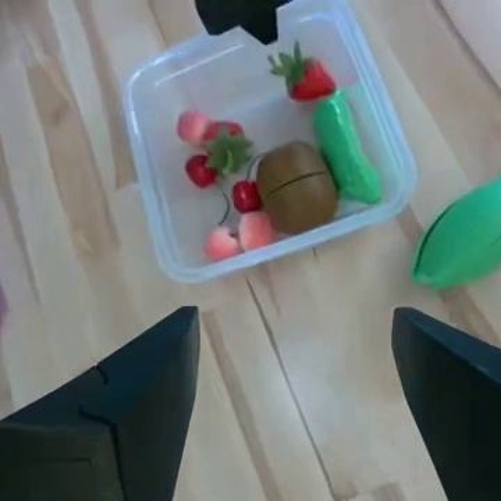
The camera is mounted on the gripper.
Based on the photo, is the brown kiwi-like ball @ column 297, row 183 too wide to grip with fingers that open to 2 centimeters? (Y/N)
Y

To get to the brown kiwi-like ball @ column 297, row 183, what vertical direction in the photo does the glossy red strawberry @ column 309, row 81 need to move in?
down

